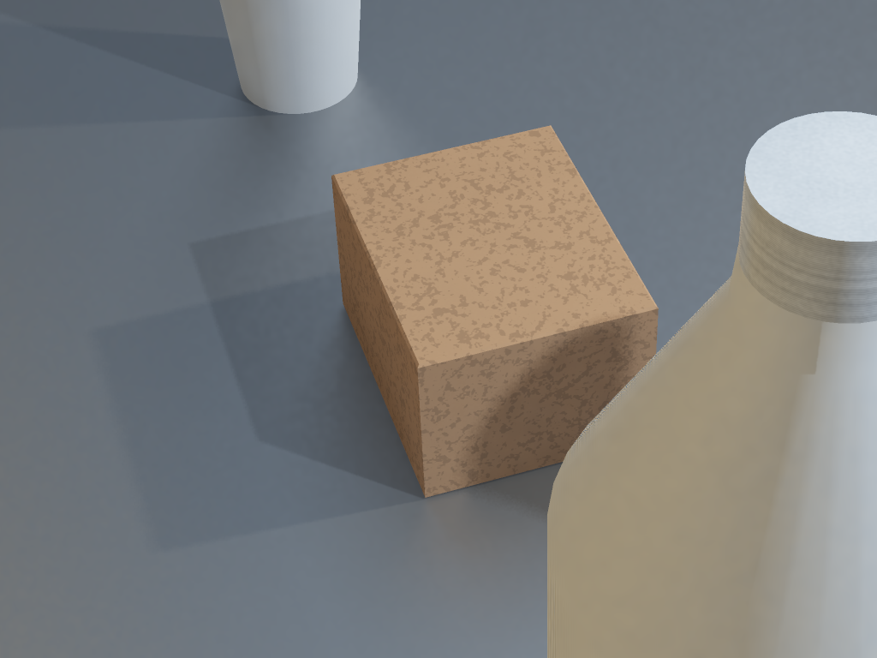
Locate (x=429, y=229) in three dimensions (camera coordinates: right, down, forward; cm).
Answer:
(-0.3, -3.3, 68.1)

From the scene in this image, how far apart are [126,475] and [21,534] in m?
0.040

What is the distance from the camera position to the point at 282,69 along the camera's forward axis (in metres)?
0.810

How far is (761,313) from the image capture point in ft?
1.018

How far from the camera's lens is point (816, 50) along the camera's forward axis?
2.777ft

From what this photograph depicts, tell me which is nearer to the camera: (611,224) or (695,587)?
(695,587)

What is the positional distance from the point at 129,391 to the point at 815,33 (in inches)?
12.92

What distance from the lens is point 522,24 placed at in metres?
0.867

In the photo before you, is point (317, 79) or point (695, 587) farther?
point (317, 79)

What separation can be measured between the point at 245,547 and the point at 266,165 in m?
0.194

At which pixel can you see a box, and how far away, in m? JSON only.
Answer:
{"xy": [488, 303], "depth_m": 0.654}

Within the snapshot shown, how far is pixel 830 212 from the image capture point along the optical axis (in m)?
0.298

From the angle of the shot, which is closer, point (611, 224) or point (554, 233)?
point (554, 233)

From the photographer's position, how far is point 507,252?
671mm

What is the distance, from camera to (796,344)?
12.15 inches

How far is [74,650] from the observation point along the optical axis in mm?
637

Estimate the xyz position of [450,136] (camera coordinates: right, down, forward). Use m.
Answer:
(0.005, -0.075, 0.814)

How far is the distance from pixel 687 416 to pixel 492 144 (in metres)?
0.394
